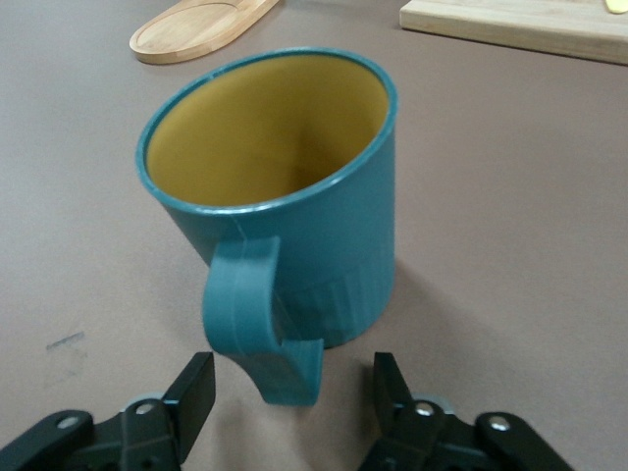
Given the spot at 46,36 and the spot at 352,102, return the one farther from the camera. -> the spot at 46,36
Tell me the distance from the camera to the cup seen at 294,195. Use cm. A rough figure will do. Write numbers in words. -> nine centimetres
